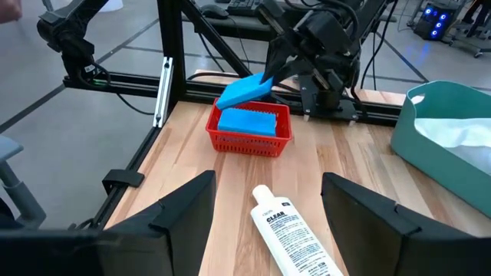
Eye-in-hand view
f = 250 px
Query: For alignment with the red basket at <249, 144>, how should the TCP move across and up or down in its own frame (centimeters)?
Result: 0.4 centimeters left, then 11.3 centimeters down
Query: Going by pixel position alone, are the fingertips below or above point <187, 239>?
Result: Above
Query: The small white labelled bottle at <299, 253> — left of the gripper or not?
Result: No
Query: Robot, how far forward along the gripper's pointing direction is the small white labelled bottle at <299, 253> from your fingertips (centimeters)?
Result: 14.0 centimeters
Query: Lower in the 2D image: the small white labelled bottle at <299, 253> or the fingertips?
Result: The small white labelled bottle at <299, 253>
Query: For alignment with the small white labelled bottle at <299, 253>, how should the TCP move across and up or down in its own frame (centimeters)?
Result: 5.5 centimeters right, then 18.1 centimeters down
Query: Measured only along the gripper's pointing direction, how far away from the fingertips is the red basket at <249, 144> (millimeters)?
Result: 329 millimeters
